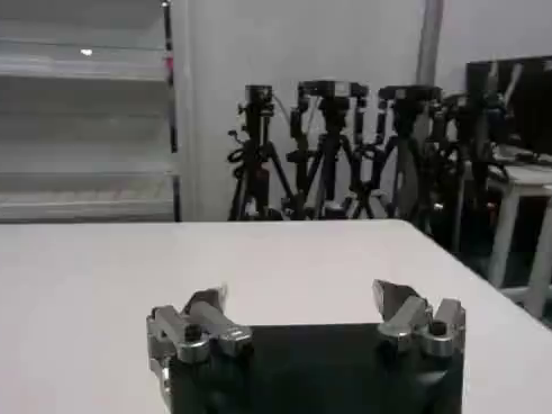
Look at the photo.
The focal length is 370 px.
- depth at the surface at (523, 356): 0.35 m
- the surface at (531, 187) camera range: 1.24 m
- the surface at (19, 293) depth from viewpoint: 0.47 m
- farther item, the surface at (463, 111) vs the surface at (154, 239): the surface at (463, 111)
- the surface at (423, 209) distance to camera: 1.26 m
